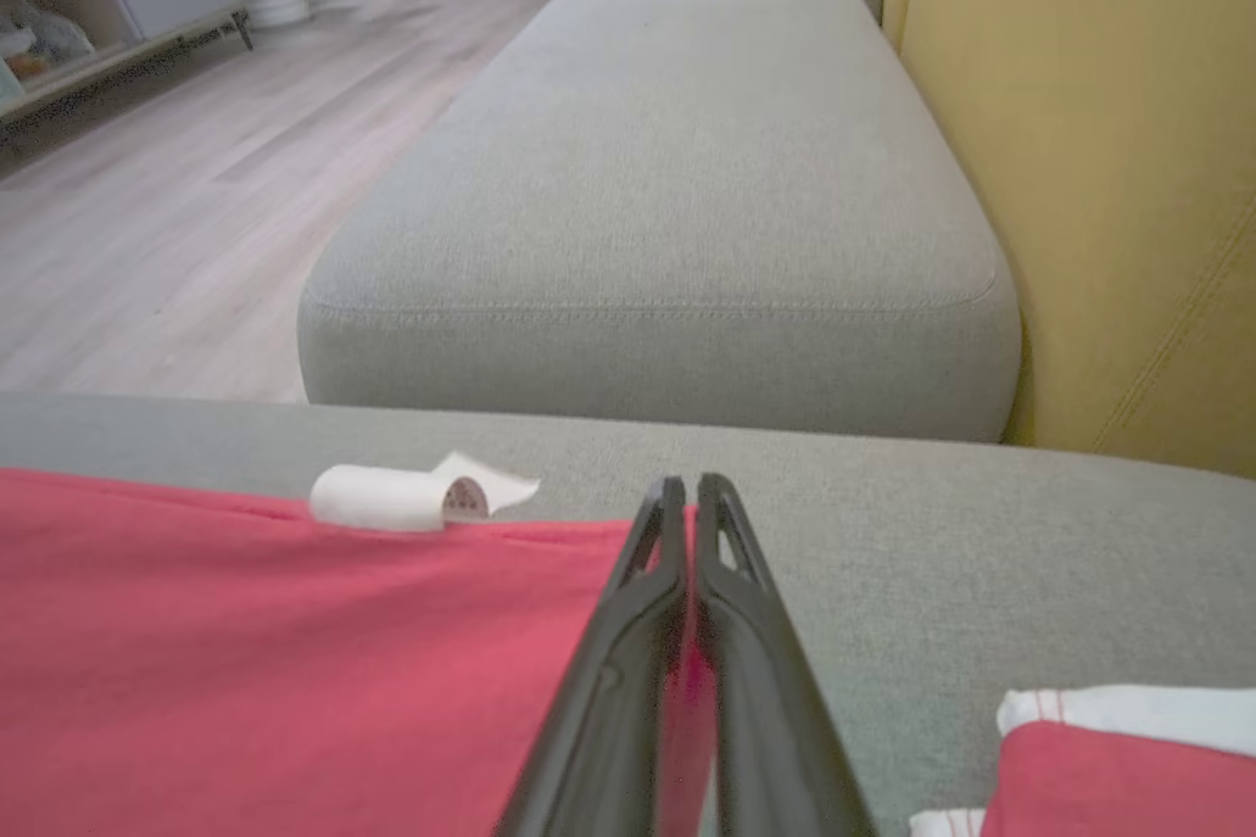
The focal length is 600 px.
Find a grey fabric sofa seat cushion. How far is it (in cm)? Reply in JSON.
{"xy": [675, 241], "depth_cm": 41.8}
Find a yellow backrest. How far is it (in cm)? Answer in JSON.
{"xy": [1200, 110], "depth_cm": 28.1}
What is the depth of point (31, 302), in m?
1.10
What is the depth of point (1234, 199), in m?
0.27
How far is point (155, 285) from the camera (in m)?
1.10
